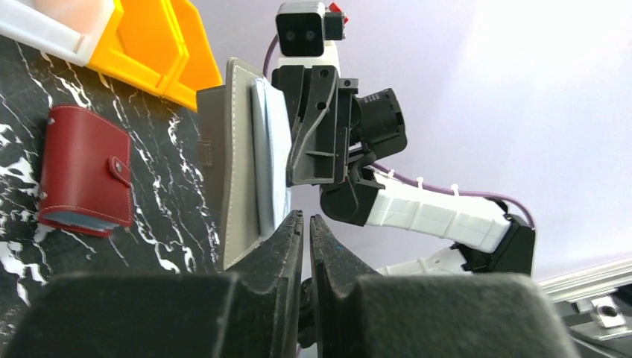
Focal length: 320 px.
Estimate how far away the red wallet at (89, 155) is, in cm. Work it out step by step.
Real size ≈ 11.0 cm
Opposite edges: (84, 232), (92, 112)
Apparent size = √((92 - 84)² + (232 - 112)²) = 120 px
Depth = focal length · real size / apparent size = 320 · 11.0 / 120 = 29.3 cm
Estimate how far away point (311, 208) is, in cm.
76.7
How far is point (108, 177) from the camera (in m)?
0.288
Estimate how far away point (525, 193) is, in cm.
69.8
